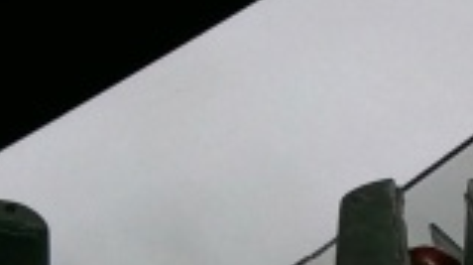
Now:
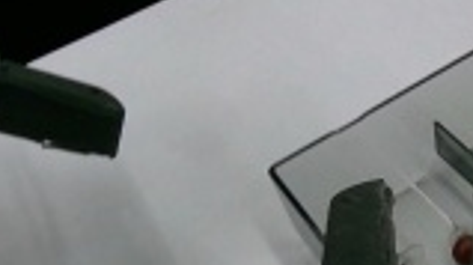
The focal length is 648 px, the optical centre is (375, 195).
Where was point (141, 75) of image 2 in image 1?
[100, 172]
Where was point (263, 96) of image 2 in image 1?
[237, 187]
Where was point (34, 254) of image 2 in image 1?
out of view
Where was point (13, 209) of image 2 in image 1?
out of view
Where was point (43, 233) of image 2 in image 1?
out of view
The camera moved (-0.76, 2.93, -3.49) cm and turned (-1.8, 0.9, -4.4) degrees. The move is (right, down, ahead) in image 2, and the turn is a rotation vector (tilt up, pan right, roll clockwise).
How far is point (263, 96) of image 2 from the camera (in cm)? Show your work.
Same point in image 1: (237, 187)
Lens distortion: small
With the camera's turn undone = (237, 187) rotated by (1.8, -0.9, 4.4) degrees = (228, 156)
Parallax in y = 156 - 96 = 60 px
Pixels from centre = 156 - 195 = -39 px
Depth = (focal length * move down - pixels from centre * move ahead) / parallax = (648 * 2.93 - (-39) * (-3.49)) / 60 = (1898.64 - 136.11) / 60 = 1762.53 / 60 = 29.4 cm
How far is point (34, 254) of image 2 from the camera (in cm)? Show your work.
Same point in image 1: out of view, so can't triangulate
Depth by eye: about 25.7 cm
